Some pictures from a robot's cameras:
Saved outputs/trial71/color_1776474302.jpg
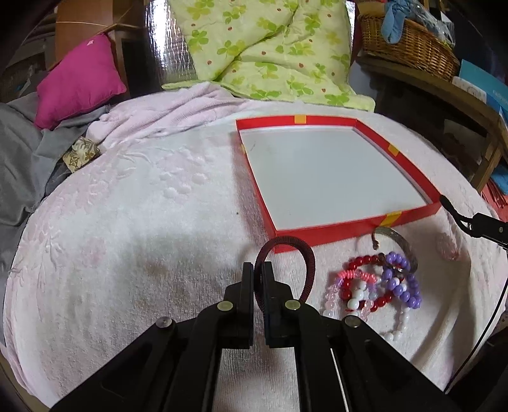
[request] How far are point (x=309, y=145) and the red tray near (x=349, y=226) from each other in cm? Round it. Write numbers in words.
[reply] Eighteen centimetres.
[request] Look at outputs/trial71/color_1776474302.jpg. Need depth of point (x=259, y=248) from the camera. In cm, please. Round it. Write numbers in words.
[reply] Eighteen centimetres.
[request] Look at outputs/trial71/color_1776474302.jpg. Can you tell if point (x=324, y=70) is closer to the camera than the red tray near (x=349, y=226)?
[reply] Nope.
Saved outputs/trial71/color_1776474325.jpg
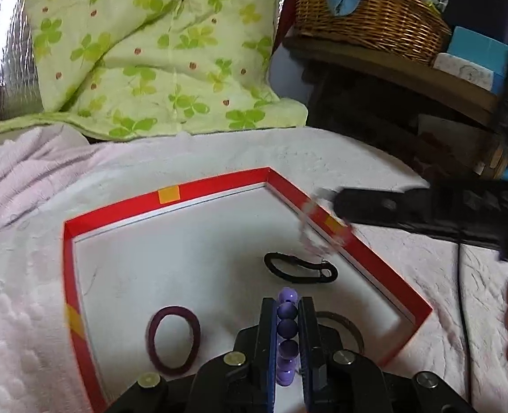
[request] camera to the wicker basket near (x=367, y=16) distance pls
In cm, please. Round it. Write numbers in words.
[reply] Fifty-two centimetres.
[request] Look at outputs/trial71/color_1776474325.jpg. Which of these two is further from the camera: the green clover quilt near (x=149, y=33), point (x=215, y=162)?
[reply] The green clover quilt near (x=149, y=33).
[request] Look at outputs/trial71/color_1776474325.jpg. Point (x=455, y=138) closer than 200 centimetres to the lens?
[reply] Yep.
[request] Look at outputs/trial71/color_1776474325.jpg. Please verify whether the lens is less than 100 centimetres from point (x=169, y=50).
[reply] Yep.
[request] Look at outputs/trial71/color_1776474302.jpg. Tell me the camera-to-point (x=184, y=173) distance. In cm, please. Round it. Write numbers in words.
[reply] Twenty-six centimetres.
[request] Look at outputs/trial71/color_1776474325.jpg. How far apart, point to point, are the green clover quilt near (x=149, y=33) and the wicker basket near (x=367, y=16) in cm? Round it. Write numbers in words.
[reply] Fifty-seven centimetres.
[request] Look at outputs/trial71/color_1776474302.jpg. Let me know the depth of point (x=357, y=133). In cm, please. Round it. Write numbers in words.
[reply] Thirty-five centimetres.
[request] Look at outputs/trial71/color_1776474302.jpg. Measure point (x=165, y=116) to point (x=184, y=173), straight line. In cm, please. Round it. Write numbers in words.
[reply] Twenty-seven centimetres.
